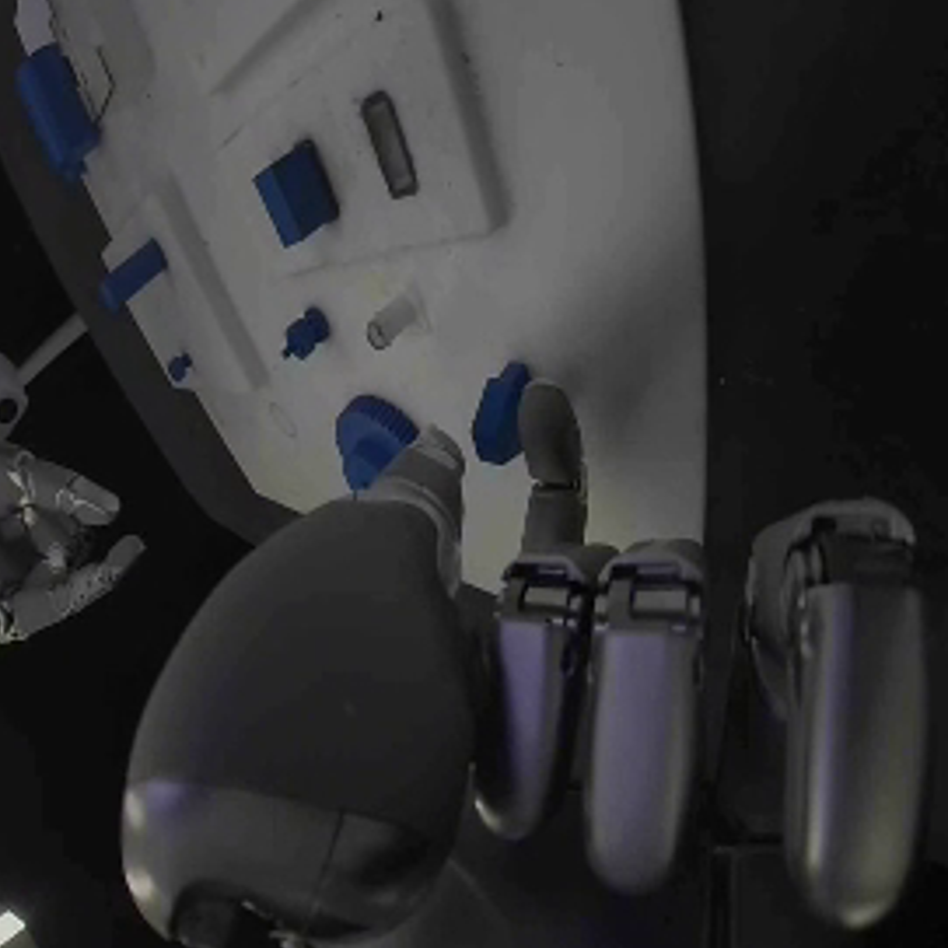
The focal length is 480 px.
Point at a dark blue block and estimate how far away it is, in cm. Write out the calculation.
Position in the image: (295, 190)
Endpoints: (282, 160), (314, 230)
Size in pixels = √((314 − 282)² + (230 − 160)²) = 77 px
True size ≈ 2.1 cm
Distance = focal length × true size ÷ size in pixels = 480 × 2.1 ÷ 77 = 13.1 cm
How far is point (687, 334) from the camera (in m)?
0.12
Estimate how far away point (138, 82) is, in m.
0.15
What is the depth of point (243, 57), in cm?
12.3
